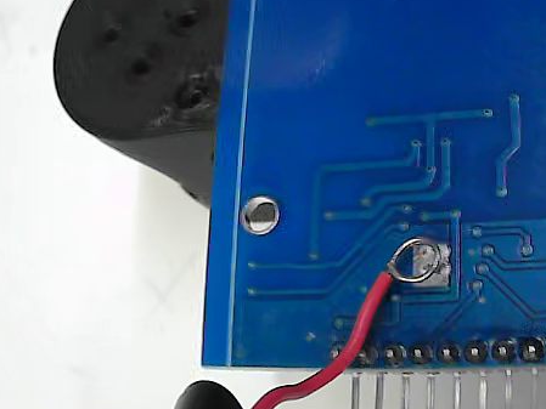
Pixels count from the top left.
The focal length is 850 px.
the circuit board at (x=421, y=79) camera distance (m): 0.166
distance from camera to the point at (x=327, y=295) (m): 0.161
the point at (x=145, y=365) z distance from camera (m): 0.262
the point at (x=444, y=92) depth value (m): 0.163
